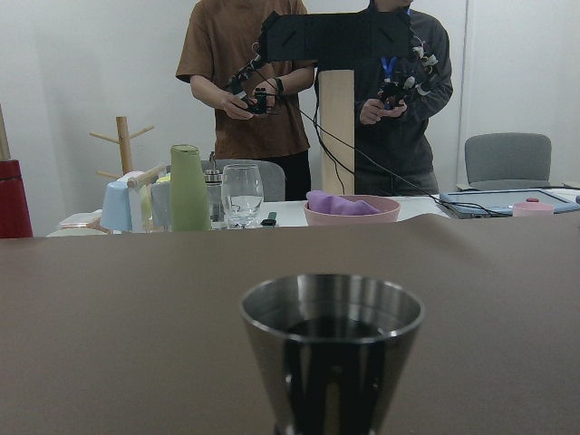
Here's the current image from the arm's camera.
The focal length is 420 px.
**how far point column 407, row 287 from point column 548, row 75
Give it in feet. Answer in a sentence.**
They're about 8.9 ft apart.

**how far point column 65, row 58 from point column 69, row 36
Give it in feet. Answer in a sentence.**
They're about 0.4 ft apart.

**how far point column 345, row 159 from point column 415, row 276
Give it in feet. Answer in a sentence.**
They're about 2.7 ft apart.

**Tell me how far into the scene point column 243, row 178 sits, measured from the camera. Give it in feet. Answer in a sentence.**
It's 2.4 ft away.

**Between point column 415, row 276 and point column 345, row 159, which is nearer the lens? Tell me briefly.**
Closer: point column 415, row 276

